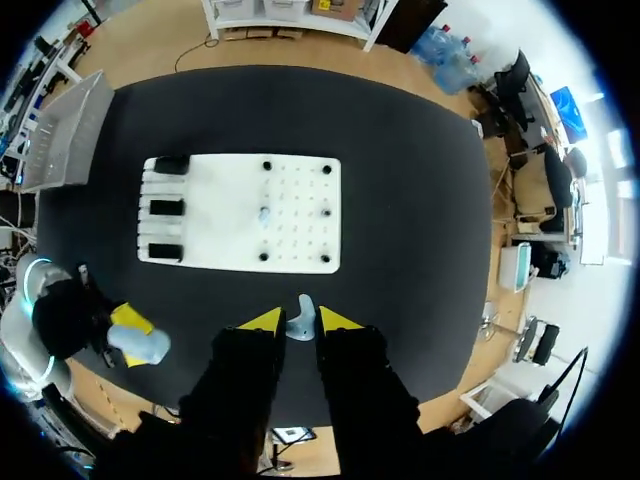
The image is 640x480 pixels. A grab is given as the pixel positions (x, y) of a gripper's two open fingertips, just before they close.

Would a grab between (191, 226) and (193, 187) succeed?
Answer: No

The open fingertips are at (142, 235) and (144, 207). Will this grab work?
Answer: No

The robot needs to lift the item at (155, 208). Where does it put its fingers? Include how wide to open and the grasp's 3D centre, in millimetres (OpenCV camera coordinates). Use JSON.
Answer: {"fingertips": [[168, 223], [171, 193]], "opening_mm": 41, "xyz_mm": [-188, -34, 244]}

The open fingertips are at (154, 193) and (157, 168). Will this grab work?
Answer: No

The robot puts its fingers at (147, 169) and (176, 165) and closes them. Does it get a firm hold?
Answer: No

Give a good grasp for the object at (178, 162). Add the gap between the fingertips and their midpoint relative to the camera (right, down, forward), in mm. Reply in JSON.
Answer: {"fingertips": [[174, 183], [179, 151]], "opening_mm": 47, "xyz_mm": [-181, -92, 243]}

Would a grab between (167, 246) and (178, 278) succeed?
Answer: No

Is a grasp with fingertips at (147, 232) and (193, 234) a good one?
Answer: No

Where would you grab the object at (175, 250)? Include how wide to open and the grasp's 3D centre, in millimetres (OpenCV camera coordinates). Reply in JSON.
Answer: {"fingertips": [[168, 265], [169, 235]], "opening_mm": 42, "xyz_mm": [-190, 24, 245]}

